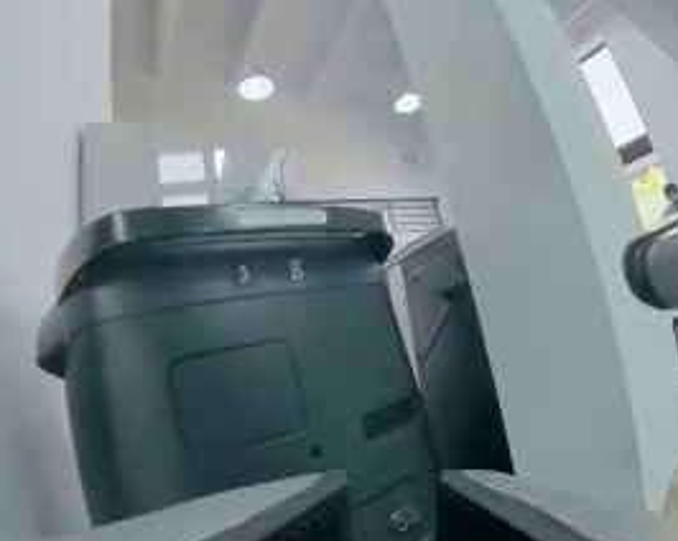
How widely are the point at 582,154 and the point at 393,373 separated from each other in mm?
439

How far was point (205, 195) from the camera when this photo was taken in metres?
1.48

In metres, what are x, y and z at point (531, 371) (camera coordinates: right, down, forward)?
(0.289, 0.153, 0.525)

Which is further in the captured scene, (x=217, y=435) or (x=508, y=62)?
(x=508, y=62)

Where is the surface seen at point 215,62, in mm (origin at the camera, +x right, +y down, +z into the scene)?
(-1527, -2497, 4325)

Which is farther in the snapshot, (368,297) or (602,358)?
(368,297)

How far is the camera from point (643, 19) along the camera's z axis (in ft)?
5.47

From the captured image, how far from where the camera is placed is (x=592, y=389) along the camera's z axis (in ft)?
1.42

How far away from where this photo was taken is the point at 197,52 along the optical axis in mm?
4153

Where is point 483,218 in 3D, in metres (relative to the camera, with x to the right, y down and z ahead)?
(0.230, -0.086, 0.588)

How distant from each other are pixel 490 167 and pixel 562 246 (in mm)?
174

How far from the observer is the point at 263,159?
5.01 m

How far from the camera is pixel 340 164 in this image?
4867mm

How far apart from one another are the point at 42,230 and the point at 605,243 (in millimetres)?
1122

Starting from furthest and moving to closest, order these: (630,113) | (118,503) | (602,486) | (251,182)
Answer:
(251,182) > (630,113) > (602,486) > (118,503)

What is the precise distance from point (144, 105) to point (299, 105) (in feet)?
6.33

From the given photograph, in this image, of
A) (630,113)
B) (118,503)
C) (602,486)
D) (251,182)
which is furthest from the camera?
(251,182)

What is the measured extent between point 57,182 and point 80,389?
0.84 meters

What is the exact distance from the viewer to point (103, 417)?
387mm

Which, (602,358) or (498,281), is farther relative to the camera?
(498,281)

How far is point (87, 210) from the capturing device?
1.27m

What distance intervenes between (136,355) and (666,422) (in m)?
0.70

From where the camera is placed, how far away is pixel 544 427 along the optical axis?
507 mm
